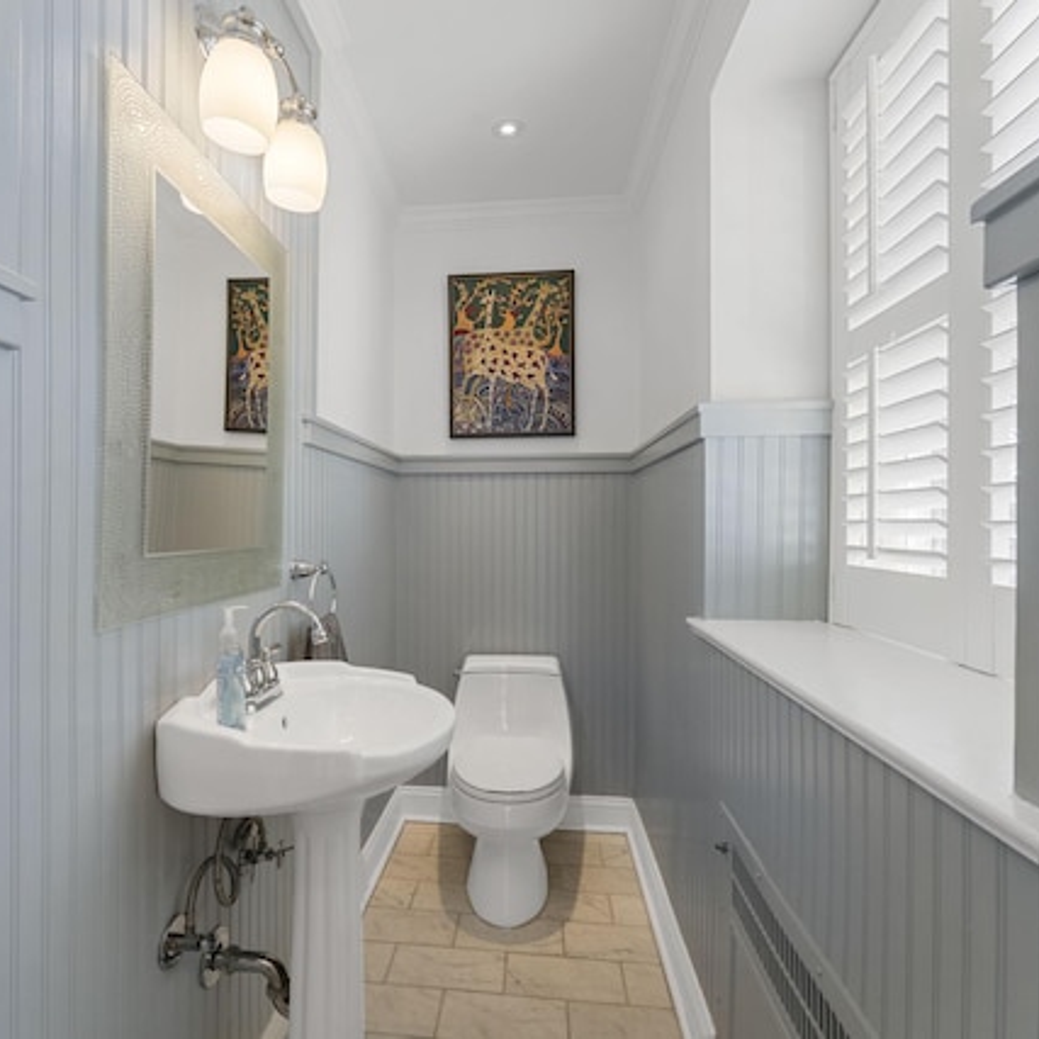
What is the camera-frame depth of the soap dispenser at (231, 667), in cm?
106.6
